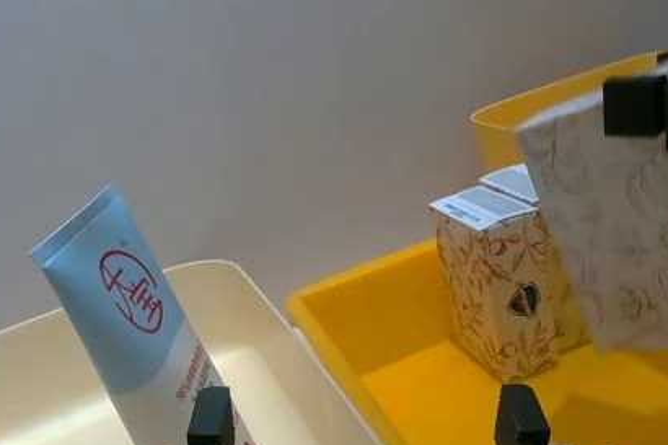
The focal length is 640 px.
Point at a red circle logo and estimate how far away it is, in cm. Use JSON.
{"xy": [129, 282], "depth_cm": 26.5}
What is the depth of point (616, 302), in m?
0.247
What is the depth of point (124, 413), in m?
0.256
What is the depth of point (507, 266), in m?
0.338
